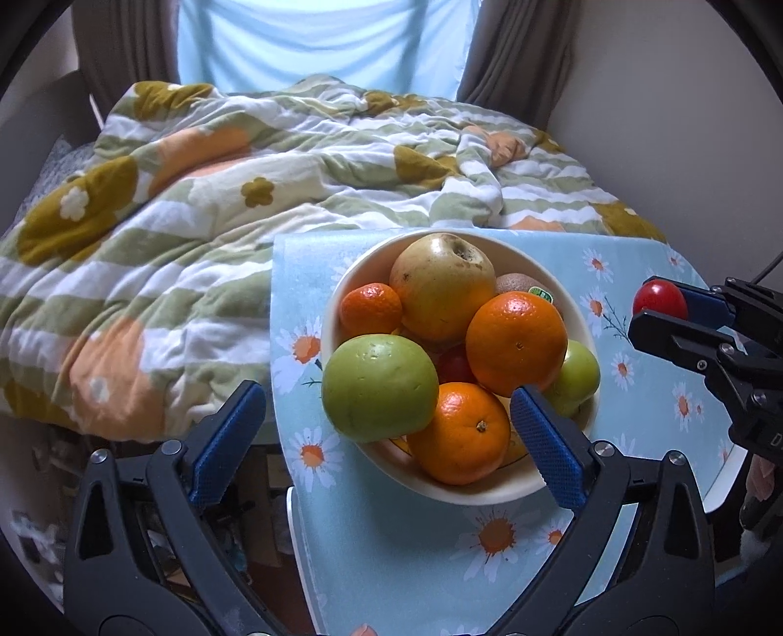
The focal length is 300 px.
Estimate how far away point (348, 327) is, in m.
0.17
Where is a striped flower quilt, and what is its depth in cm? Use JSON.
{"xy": [196, 220], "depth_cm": 46.2}
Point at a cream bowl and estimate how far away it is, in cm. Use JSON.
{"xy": [495, 489], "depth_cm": 13.3}
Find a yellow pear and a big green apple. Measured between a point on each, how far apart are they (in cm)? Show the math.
Yellow pear: pixel (441, 289), depth ≈ 16.9 cm
Big green apple: pixel (379, 387), depth ≈ 11.0 cm
Gap in the image plane ≈ 5.1 cm
Depth gap = 16.9 - 11.0 = 5.9 cm
Distance = √(gap in the image plane² + depth gap²) = √(5.1² + 5.9²) = 7.8 cm
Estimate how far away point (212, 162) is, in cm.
53.8
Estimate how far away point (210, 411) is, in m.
0.33
